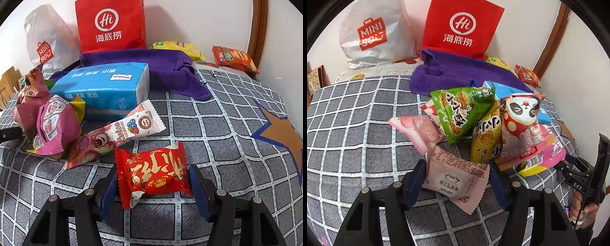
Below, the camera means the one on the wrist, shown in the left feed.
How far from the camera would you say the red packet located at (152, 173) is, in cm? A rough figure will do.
10 cm
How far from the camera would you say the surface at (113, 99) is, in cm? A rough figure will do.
15 cm
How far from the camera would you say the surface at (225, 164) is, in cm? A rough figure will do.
12 cm
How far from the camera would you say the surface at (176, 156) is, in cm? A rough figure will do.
11 cm
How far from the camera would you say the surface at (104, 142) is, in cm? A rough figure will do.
13 cm
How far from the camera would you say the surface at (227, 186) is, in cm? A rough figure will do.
10 cm
